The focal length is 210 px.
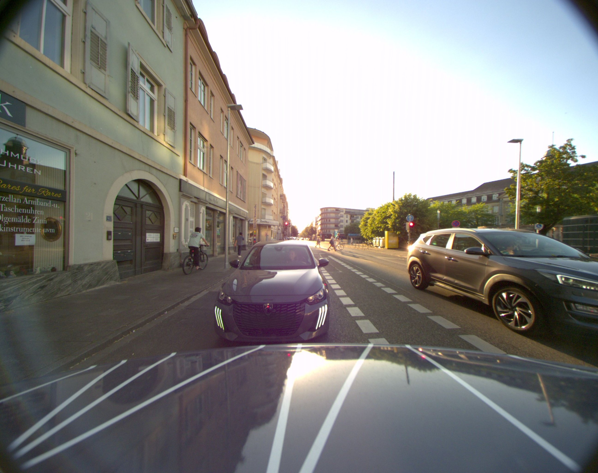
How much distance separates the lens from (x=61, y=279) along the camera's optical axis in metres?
4.59

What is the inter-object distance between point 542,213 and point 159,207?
22.8 metres

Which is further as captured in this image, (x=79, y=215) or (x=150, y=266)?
(x=150, y=266)

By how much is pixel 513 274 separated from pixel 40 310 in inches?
337

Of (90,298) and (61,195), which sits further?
(90,298)

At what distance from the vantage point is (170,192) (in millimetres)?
8496

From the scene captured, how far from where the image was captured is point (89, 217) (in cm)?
522

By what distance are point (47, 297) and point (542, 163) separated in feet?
81.7

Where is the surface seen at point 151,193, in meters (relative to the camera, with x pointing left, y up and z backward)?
(5.45, 1.67, -7.72)

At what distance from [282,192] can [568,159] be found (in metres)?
57.5

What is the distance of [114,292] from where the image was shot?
18.7 feet

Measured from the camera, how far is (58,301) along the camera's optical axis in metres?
4.52

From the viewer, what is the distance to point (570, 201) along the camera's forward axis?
12.6 metres

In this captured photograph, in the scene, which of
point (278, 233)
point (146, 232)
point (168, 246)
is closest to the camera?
point (146, 232)

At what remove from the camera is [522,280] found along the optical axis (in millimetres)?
3110

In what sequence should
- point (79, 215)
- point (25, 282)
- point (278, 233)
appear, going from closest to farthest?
point (25, 282), point (79, 215), point (278, 233)

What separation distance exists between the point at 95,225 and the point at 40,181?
1294 mm

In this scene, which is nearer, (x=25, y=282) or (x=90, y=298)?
(x=25, y=282)

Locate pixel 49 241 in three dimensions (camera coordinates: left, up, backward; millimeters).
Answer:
(5483, -63, -4593)

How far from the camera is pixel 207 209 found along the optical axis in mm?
12320

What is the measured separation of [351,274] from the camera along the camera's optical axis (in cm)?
890

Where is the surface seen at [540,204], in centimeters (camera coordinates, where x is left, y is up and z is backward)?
(-1589, 229, -1389)

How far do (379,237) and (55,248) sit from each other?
38.0 m
